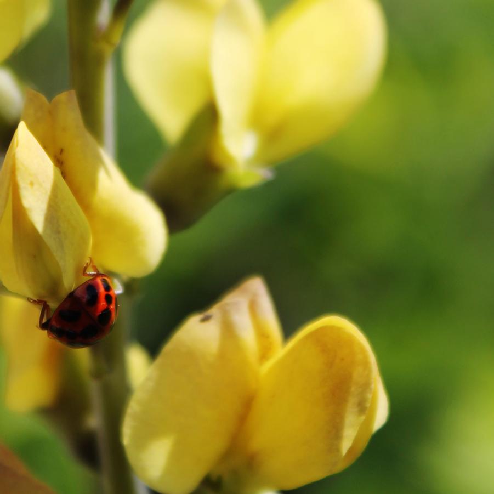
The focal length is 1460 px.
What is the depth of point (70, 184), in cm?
10.8
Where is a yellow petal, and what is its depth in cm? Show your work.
Location: (99, 190)
Edge pixels: (32, 93), (150, 271)
Apparent size = sqrt((150 - 32)**2 + (271 - 93)**2) = 214 px
Real size ~ 1.6 cm
Distance = focal length * real size / apparent size = 1460 * 1.6 / 214 = 10.9 cm
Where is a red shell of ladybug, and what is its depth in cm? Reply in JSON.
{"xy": [83, 311], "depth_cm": 10.7}
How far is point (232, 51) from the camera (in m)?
0.13
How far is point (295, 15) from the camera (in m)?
0.14
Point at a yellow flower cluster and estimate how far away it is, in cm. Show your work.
Location: (254, 401)
Edge pixels: (125, 429), (377, 374)
Apparent size = sqrt((377 - 125)**2 + (429 - 374)**2) = 258 px
Real size ~ 2.0 cm
Distance = focal length * real size / apparent size = 1460 * 2.0 / 258 = 11.3 cm
